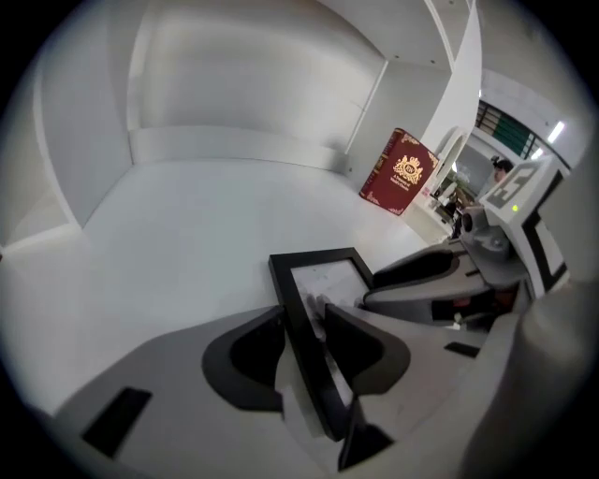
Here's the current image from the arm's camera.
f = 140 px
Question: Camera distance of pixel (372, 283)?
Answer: around 14.2 cm

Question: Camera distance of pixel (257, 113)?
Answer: around 30.8 cm

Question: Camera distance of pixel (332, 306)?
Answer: around 9.4 cm

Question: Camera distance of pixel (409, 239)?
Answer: around 29.9 cm

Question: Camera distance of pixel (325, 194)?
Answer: around 30.6 cm

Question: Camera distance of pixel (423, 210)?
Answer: around 37.3 cm

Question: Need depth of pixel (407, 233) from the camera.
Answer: around 31.8 cm

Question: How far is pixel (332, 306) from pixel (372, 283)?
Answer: around 7.5 cm

